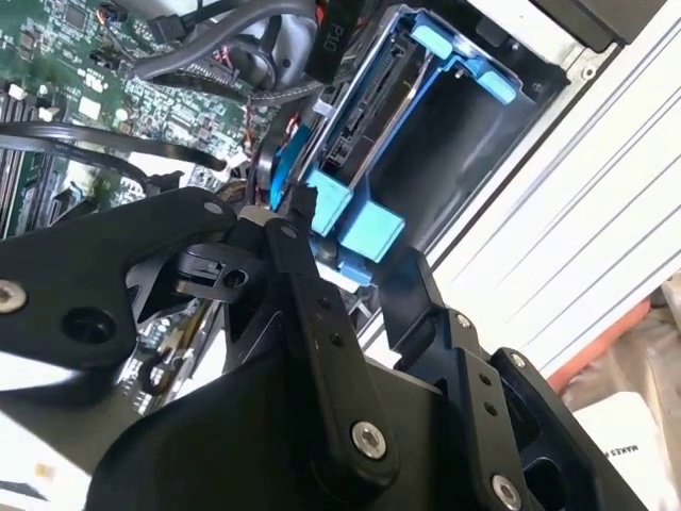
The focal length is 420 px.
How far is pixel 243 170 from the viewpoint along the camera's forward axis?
257 millimetres

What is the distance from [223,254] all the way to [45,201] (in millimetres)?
314

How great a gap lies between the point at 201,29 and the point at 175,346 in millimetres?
267

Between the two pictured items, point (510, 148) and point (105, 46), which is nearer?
point (510, 148)

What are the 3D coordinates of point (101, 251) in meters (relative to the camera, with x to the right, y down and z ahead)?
(-0.042, 0.000, 0.074)

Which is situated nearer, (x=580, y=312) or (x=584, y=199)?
(x=584, y=199)

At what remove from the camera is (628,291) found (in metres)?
0.41

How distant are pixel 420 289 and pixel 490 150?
0.10 meters

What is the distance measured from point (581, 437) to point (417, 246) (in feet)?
0.42

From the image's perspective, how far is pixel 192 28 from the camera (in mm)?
263

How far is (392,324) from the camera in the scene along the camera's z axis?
140 mm

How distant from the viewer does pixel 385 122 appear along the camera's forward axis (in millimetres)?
180

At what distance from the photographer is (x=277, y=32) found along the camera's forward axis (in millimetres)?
281

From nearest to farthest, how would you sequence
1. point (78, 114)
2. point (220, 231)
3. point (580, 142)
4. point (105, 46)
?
point (220, 231) → point (105, 46) → point (78, 114) → point (580, 142)

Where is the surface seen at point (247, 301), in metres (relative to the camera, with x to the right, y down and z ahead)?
(-0.023, 0.012, 0.107)

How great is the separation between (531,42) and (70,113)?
30.8cm

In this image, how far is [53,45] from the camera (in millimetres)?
282

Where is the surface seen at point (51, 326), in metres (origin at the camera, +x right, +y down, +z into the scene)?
(-0.040, 0.010, 0.059)

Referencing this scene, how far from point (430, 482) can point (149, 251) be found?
0.07 metres

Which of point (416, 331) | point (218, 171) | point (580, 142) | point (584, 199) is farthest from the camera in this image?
point (584, 199)

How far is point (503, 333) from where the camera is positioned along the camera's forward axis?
435 mm

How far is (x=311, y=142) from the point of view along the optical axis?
20.7 cm

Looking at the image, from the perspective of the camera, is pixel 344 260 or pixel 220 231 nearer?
pixel 220 231
